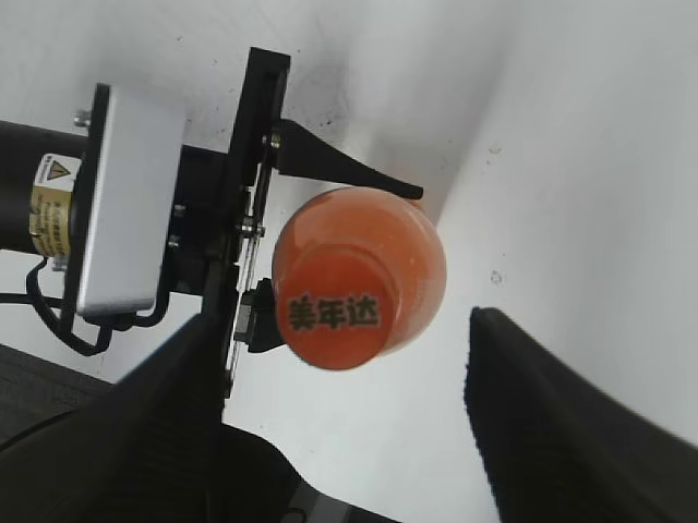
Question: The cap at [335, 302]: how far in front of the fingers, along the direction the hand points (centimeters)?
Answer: Around 1.0 cm

